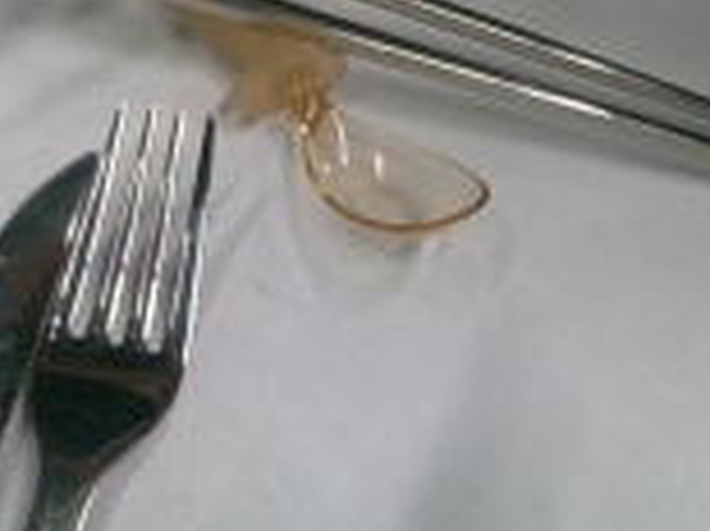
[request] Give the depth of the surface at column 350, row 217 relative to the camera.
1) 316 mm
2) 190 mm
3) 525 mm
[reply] 2
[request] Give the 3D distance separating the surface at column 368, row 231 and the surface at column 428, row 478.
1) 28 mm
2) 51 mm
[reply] 2
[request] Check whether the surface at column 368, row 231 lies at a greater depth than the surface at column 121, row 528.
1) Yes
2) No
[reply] 1
